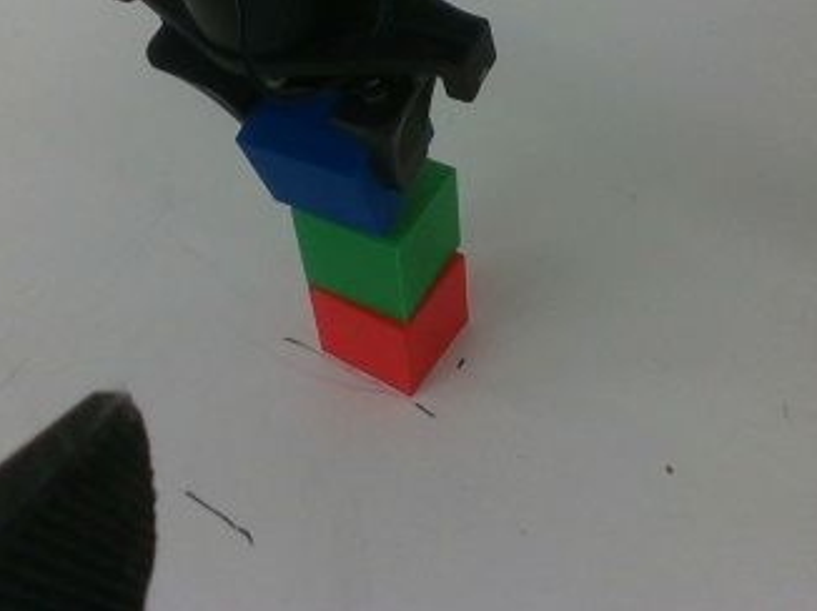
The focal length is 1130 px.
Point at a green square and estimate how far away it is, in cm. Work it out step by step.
Location: (372, 269)
Edge pixels: (308, 282), (458, 225)
Apparent size = √((458 − 308)² + (282 − 225)²) = 160 px
True size ≈ 7.0 cm
Depth = focal length × true size / apparent size = 1130 × 7.0 / 160 = 49.4 cm
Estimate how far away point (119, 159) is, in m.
0.616
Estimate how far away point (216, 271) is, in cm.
56.3
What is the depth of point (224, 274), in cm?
56.2
